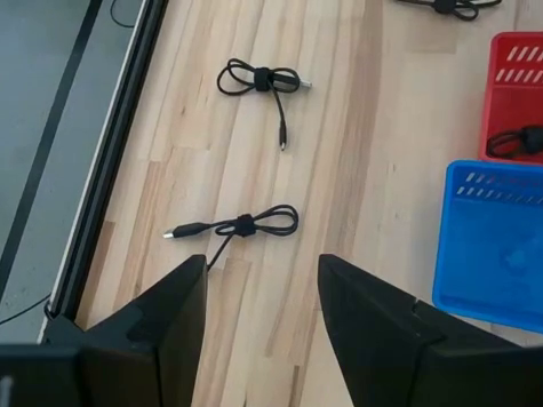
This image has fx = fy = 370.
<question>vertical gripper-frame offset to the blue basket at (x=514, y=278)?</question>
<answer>Down: 9.9 cm.</answer>
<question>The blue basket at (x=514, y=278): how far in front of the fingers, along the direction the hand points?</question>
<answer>Approx. 16.5 cm.</answer>
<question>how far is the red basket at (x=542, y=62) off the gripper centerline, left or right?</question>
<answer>Right: 24.4 cm.</answer>
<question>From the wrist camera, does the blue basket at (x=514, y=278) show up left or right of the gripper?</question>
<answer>Right.</answer>
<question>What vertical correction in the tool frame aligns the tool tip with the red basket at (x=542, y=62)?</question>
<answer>Up: 6.6 cm.</answer>
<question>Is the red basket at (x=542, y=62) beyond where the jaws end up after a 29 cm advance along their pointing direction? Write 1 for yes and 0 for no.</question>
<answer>0</answer>
